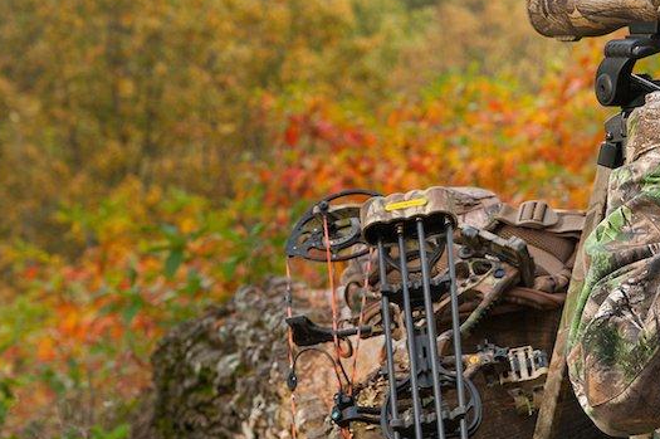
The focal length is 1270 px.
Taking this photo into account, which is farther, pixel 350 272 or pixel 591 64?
pixel 591 64

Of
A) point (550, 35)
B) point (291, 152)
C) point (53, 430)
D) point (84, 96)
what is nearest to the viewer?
point (550, 35)

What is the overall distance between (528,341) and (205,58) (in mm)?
22059

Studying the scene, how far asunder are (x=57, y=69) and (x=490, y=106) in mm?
17836

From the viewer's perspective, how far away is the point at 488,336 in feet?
11.1

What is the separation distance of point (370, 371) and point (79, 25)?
23.2m

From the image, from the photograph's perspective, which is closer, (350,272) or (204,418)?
(350,272)

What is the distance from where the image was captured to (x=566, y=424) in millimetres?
3346

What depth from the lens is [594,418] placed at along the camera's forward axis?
245 centimetres

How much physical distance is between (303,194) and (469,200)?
17.7 feet

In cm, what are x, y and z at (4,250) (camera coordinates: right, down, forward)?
(-216, 20, 874)

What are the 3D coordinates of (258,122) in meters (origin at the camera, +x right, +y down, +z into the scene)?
(-1.22, -1.65, 21.86)

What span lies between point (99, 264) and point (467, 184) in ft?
11.3

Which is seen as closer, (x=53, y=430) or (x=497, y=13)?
(x=53, y=430)

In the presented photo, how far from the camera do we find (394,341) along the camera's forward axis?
3.43 m

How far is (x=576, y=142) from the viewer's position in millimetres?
8369

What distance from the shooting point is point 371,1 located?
37.7 meters

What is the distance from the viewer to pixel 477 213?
3498mm

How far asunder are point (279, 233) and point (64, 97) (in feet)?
64.9

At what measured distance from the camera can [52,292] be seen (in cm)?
794

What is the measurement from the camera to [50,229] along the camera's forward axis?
2471cm

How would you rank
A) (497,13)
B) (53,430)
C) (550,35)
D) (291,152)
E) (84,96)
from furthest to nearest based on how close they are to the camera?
(497,13) → (84,96) → (291,152) → (53,430) → (550,35)

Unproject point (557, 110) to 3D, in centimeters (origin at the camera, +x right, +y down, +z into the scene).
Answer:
(159, -76, 876)
